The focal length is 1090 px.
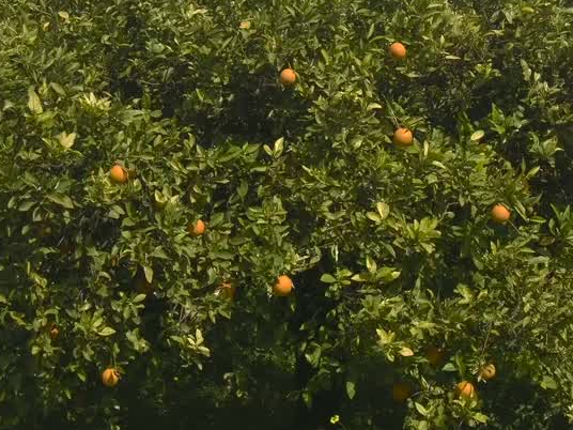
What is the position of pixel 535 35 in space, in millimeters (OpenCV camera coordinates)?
(1384, -997, 6041)

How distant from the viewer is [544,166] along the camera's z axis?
6269 mm

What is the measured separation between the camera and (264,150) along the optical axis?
19.2 ft

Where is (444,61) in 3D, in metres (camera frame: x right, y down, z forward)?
(0.88, -0.86, 6.07)

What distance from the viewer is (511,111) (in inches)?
244

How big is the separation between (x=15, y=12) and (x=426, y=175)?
9.37ft

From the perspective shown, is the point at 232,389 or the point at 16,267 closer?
the point at 16,267

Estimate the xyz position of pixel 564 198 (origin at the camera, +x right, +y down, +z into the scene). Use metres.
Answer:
(1.58, -0.10, 6.22)

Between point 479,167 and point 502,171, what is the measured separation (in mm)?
352

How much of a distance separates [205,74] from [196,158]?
46cm

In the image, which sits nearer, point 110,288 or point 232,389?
point 110,288

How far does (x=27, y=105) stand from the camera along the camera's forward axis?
541cm

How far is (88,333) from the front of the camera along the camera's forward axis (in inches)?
207

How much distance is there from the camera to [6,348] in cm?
568

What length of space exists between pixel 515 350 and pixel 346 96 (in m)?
1.55

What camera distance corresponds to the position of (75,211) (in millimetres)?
5338

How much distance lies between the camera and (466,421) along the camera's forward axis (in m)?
5.97

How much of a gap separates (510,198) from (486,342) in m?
0.75

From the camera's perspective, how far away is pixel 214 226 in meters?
5.45

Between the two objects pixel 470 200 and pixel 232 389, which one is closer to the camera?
pixel 470 200

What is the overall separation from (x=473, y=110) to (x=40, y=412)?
121 inches
